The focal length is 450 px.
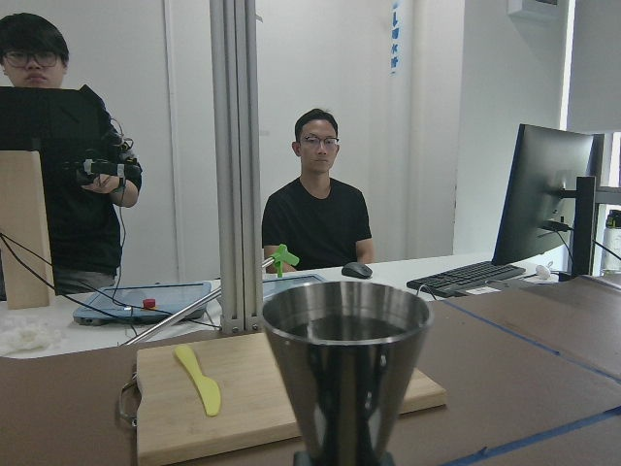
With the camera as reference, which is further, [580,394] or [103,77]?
[103,77]

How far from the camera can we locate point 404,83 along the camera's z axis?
8.474ft

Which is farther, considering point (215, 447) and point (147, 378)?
point (147, 378)

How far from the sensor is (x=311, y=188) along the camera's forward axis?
74.26 inches

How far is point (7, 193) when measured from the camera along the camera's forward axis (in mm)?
1092

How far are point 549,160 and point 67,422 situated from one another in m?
1.075

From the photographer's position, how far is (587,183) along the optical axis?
1095 millimetres

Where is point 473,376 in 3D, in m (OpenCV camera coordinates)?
(0.209, 0.181, 0.582)

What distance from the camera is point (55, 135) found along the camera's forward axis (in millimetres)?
1107

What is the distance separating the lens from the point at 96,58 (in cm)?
223.2

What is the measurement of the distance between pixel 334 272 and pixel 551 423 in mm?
1023

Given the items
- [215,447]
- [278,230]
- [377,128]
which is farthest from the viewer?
[377,128]

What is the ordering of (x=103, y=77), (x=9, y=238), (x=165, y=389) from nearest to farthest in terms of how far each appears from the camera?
1. (x=165, y=389)
2. (x=9, y=238)
3. (x=103, y=77)

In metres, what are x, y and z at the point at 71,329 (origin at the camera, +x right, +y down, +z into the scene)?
(-0.531, 0.208, 0.997)

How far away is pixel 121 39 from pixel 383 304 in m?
2.536

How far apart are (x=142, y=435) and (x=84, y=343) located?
59.1cm

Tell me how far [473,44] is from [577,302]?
72.25 inches

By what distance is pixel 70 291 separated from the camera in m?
1.366

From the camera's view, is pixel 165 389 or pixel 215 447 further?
pixel 165 389

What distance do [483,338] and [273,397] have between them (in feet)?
1.231

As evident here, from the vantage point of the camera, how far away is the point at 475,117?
2388 mm

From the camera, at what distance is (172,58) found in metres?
2.365

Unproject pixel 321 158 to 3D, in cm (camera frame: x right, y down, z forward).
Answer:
(4.3, -30.9, 181.4)
